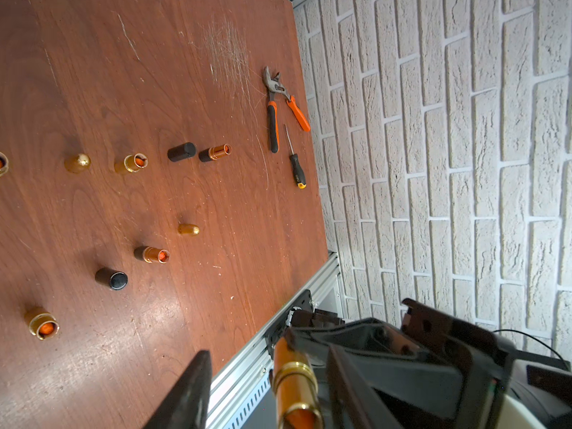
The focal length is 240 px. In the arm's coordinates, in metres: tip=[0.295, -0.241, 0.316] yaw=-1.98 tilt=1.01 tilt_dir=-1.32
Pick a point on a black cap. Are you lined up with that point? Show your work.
Black cap: at (184, 151)
Going straight down, the gripper lands at: (70, 278)
Error right in the image: about 0.113 m
Error up in the image: about 0.161 m
Image right, in the arm's axes = (cos(yaw), sin(yaw)) = (cos(-1.98), sin(-1.98)) = (-0.398, -0.917)
Image up, in the arm's axes = (-sin(yaw), cos(yaw)) = (0.917, -0.398)
Move = error right * image right + error up * image up = 0.113 * (-0.398, -0.917) + 0.161 * (0.917, -0.398) = (0.103, -0.168) m
New position = tip + move = (0.295, -0.241) + (0.103, -0.168) = (0.398, -0.409) m
Length of the move = sqrt(0.103^2 + (-0.168)^2) = 0.197 m
Lined up (within 0.02 m)? 0.197 >= 0.02, so no
